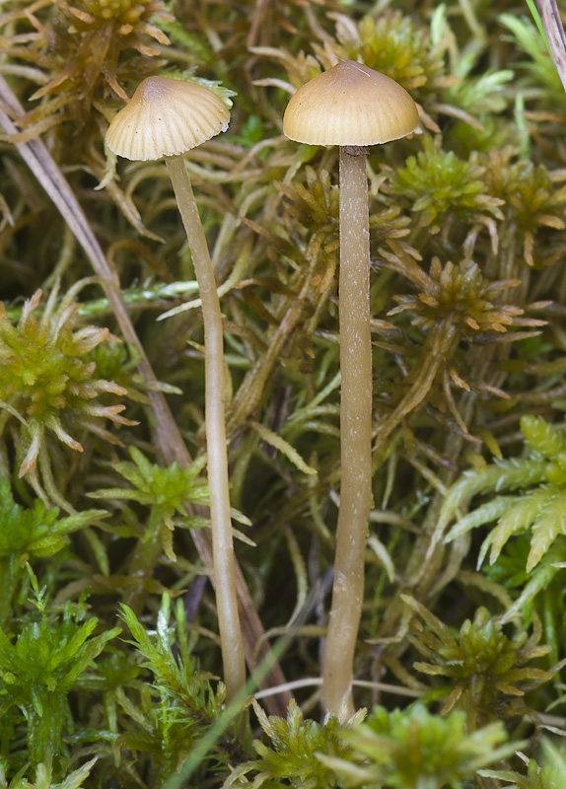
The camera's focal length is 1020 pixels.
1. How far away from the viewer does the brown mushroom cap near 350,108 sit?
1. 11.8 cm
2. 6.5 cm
1
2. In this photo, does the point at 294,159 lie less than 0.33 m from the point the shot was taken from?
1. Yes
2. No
1
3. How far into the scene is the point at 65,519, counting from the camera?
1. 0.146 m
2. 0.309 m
1
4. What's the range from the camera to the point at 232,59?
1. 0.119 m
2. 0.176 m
2
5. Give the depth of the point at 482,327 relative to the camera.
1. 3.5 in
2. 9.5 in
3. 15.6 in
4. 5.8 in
4
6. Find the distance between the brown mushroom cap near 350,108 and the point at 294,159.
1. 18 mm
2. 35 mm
2
